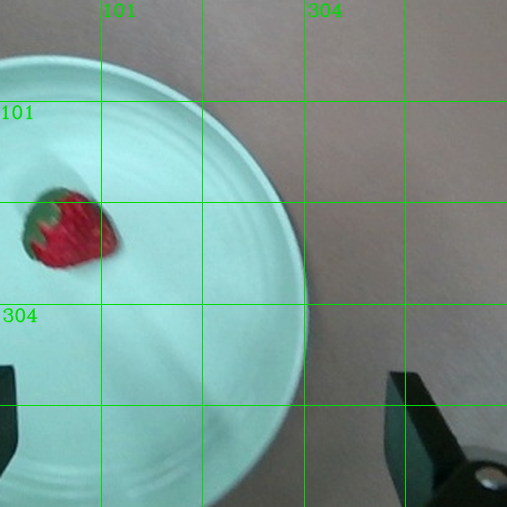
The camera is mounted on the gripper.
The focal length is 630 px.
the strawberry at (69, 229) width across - 1.3 in
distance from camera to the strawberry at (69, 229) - 9.3 in
